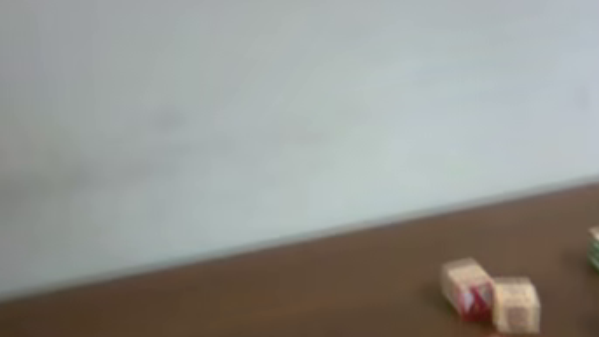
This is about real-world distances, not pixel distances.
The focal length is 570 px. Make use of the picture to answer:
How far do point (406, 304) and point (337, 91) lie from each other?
23.5 centimetres

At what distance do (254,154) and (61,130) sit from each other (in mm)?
210

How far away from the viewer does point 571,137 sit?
27.41 inches

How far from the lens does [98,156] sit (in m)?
0.60

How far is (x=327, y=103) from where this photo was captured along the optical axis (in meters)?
0.63

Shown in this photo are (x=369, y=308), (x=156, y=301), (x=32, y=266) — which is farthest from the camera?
(x=32, y=266)

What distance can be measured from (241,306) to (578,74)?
0.45 meters

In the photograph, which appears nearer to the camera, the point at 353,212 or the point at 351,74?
the point at 351,74

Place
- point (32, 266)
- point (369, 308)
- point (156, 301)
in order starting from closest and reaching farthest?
1. point (369, 308)
2. point (156, 301)
3. point (32, 266)

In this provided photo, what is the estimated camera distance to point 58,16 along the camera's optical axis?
549mm

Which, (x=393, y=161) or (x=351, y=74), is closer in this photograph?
(x=351, y=74)

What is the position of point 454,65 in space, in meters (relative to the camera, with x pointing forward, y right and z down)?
(0.640, 0.162, -0.108)

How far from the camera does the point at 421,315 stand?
0.52m

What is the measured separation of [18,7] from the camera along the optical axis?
539 mm

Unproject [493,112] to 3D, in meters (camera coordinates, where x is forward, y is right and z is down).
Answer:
(0.668, 0.212, -0.060)

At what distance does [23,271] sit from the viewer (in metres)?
0.63

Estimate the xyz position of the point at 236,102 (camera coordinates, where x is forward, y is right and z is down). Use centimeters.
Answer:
(61.0, -6.8, -7.0)

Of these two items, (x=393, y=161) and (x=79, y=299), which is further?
(x=393, y=161)

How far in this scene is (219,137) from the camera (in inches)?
24.45

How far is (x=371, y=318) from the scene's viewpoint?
52.2 centimetres

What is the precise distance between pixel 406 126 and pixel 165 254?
0.31 meters

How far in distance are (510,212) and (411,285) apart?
7.03 inches

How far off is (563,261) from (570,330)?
106mm
